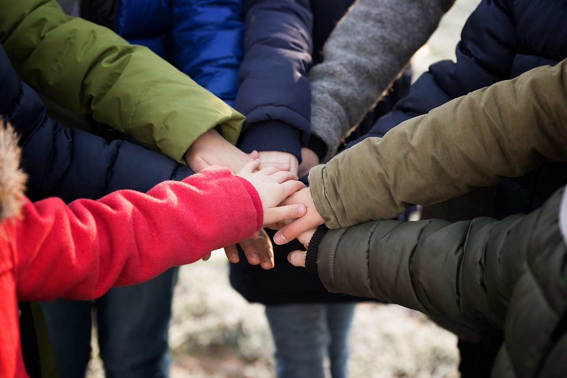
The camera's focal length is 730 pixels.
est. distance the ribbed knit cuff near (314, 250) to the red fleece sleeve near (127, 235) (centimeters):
24
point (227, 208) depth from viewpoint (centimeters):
83
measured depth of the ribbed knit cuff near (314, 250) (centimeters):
89
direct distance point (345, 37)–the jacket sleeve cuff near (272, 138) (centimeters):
22
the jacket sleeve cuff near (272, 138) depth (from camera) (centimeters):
98
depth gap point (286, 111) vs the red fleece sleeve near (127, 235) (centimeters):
20
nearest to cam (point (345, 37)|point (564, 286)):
point (564, 286)
